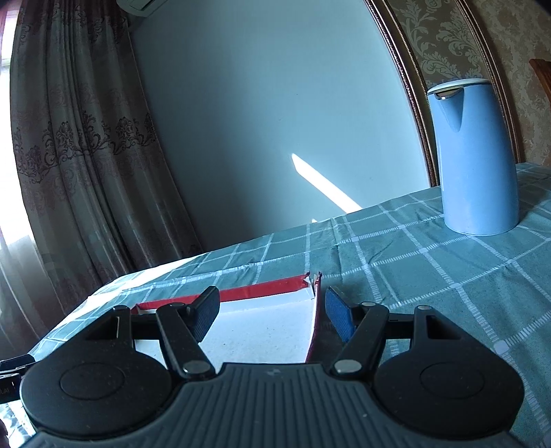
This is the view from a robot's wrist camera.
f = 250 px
> Depth-wise, which is further back, the spot at 445,302 or the spot at 423,310?
I'd go with the spot at 445,302.
> Kindly provide the distance between the spot at 305,350 and the spot at 157,88. (Unit: mm) Roughly is fine.
Approximately 1486 mm.
> Does the spot at 230,145 appear closer to the camera than the spot at 305,350 in this picture? Return a boolean.
False
> Straight-line distance, the spot at 245,218 to the spot at 423,310? (Unit: mm) Roughly is fine.
I'd say 1217 mm.
> Depth to the spot at 245,218, please. (Unit: mm) Roughly is fine.
Close to 1280 mm.
> what is distance between the spot at 445,302 and the spot at 230,145
(Unit: mm) Roughly is fine.
I get 1124 mm.
> Which of the spot at 157,88 or the spot at 328,356 is the shorter distance from the camera?
The nearer one is the spot at 328,356.
